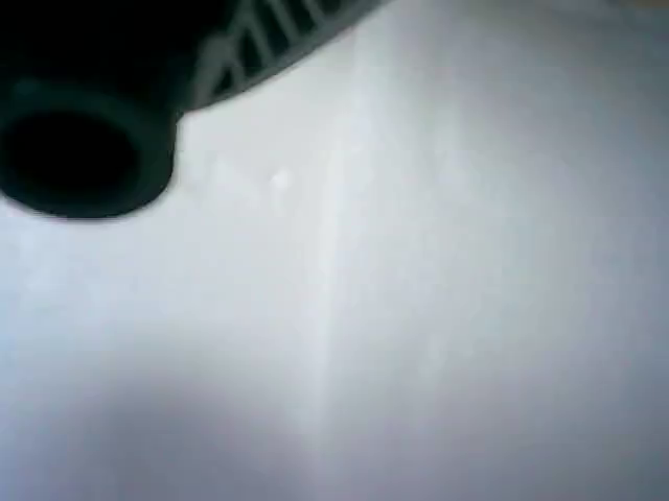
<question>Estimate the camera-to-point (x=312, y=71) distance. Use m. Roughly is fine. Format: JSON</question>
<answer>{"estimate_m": 0.17}</answer>
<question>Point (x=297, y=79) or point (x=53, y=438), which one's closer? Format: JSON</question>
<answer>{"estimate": "point (x=297, y=79)"}</answer>
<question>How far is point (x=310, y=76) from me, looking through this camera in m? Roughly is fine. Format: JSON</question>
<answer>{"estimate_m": 0.17}</answer>
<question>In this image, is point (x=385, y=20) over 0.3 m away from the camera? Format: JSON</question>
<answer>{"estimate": false}</answer>
